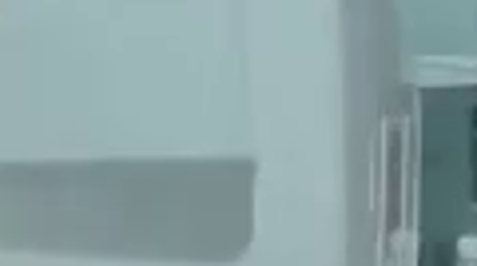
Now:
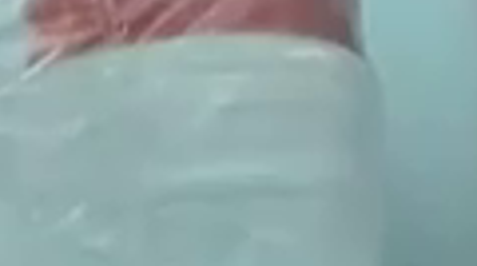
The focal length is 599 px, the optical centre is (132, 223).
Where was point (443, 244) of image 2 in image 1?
out of view
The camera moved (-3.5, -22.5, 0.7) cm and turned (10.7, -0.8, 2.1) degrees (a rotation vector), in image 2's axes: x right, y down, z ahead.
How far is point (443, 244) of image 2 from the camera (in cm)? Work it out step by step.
Match in image 1: out of view, so can't triangulate
Depth by eye ≈ 73.7 cm
